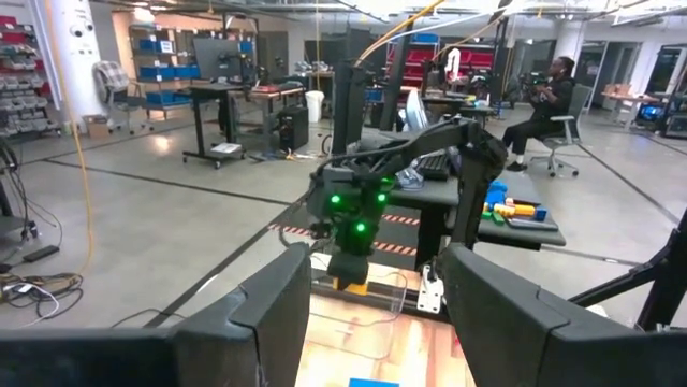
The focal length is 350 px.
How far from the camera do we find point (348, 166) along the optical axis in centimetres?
55.7

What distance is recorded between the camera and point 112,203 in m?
3.374

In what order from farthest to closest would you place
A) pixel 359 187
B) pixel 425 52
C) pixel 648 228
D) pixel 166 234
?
pixel 425 52 > pixel 648 228 > pixel 166 234 > pixel 359 187

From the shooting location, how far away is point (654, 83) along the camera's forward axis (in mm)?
5110

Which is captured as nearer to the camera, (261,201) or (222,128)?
(261,201)

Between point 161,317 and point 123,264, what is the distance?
0.723 meters

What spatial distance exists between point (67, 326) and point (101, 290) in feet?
1.041

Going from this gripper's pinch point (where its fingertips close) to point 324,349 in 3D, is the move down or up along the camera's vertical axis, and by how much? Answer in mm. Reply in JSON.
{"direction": "down", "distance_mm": 293}

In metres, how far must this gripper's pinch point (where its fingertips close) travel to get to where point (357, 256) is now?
0.462

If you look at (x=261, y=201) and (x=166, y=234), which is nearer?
(x=166, y=234)

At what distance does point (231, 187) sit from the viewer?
12.768 ft

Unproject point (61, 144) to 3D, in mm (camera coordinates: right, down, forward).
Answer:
(-4244, -777, 5124)

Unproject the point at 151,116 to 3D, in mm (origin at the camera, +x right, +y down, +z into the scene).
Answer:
(-3397, -1398, 6027)

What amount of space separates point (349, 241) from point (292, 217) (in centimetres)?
274.1

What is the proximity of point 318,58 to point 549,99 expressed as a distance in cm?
304.4

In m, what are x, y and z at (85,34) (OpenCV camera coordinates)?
(-3.812, -2.359, 5.018)

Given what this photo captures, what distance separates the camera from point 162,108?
5367 mm

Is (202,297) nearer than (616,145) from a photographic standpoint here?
Yes

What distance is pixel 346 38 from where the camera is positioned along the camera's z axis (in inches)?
187.58

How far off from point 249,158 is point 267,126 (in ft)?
2.018

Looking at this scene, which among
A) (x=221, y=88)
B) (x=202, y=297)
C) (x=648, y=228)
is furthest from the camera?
(x=221, y=88)

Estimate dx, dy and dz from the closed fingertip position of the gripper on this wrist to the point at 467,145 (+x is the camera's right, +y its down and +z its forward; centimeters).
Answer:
(20.2, -10.8, 49.8)

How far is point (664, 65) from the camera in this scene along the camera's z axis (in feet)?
16.440

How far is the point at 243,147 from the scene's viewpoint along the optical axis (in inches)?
199.53

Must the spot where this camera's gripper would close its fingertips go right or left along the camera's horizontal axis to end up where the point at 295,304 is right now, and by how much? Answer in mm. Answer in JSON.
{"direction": "left", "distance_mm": 22}

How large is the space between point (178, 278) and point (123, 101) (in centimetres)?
462.6

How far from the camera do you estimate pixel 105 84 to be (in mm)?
5310
